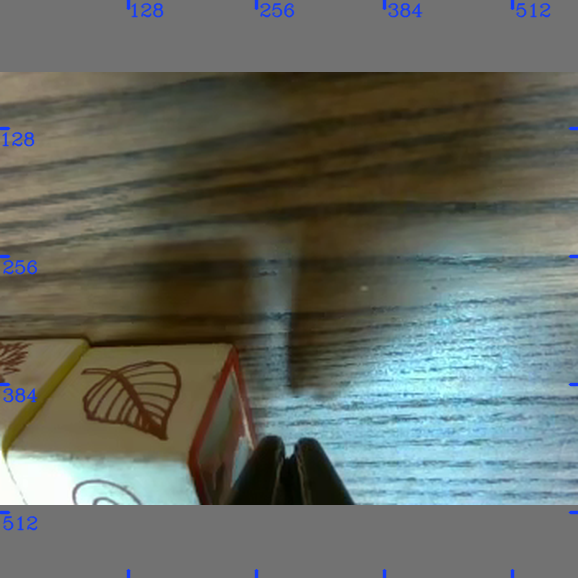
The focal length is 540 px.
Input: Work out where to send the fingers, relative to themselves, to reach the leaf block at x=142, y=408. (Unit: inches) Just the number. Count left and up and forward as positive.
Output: [0.9, 0.5, -0.1]
